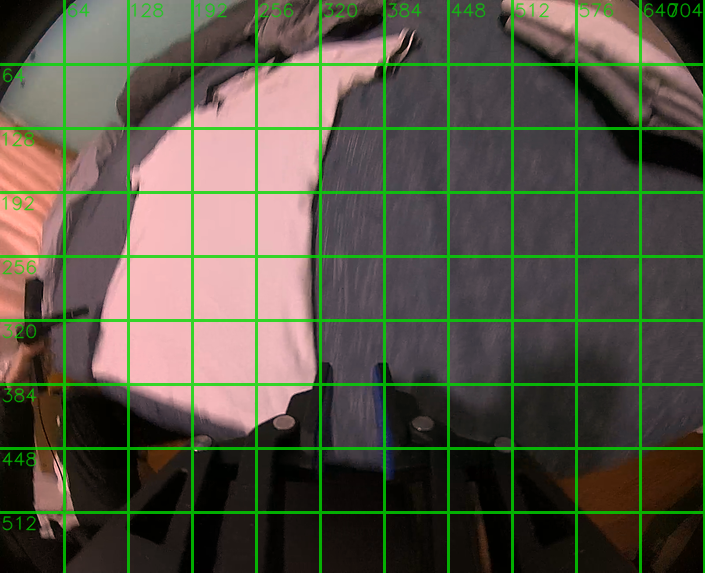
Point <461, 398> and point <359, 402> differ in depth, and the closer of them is point <461, 398>.
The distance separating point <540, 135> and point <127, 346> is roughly 57.2 centimeters.
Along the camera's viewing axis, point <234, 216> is 27.1 centimeters out.
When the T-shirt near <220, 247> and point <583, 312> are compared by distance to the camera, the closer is point <583, 312>.
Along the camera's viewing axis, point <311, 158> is 25.6 centimeters out.
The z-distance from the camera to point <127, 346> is 30.1 centimeters.
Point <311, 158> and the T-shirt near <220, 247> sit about 13.4 centimeters from each other.
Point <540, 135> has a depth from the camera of 17.1 centimeters.
